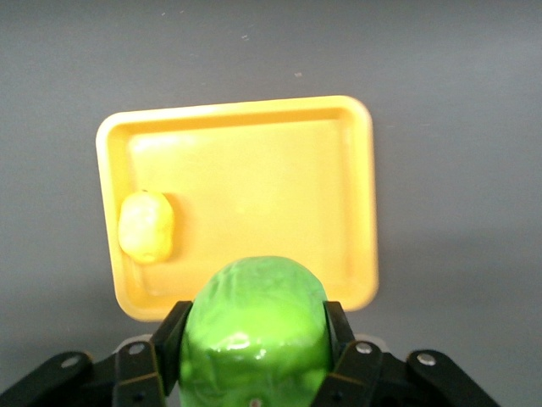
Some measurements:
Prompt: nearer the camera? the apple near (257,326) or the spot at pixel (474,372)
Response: The apple near (257,326).

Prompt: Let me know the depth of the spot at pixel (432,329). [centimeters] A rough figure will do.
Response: 44cm.

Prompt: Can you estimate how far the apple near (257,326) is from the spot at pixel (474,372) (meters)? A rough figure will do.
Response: 0.47m.

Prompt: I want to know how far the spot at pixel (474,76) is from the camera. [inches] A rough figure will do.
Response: 16in.

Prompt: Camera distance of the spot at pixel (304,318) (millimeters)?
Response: 136mm.

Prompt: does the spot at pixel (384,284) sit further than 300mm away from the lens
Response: Yes.

